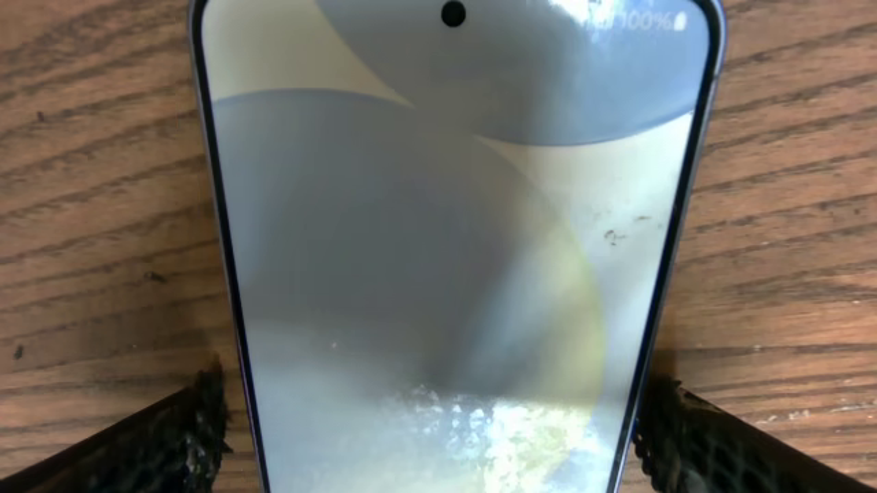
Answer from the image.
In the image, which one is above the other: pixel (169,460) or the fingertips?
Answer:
the fingertips
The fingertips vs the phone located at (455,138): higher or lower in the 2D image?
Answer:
lower
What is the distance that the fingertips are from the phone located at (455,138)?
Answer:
2.2 inches
